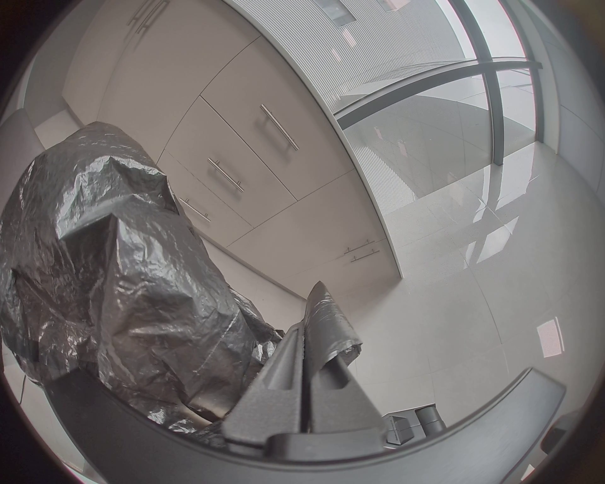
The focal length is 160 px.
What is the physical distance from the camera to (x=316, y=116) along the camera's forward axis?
0.357 metres

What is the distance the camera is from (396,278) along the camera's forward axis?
36.93 inches

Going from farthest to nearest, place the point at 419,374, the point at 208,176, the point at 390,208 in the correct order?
the point at 390,208 → the point at 419,374 → the point at 208,176

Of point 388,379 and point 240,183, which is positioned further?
point 388,379

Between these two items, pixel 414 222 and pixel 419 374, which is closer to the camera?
pixel 419 374

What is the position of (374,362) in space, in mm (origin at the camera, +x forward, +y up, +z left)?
(730, -660, -392)

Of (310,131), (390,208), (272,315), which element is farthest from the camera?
(390,208)

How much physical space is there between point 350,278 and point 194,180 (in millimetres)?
907

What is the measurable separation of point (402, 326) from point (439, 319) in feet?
0.663

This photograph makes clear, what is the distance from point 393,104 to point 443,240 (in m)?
0.860

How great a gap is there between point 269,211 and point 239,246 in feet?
0.874

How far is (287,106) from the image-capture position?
0.339m

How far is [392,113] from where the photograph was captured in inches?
26.38

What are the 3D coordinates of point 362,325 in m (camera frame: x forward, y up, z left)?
(0.901, -0.508, -0.366)

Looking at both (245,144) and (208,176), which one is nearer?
(245,144)

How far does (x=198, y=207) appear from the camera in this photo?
571 mm

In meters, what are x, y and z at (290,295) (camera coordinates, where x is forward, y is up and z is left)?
(1.214, -0.404, 0.093)

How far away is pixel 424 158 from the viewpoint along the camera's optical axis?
837 millimetres

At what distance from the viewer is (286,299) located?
3.825 ft

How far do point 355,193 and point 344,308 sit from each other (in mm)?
818

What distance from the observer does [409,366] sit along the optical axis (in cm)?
61.0

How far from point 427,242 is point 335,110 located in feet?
3.220

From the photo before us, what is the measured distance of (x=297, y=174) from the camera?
0.485m
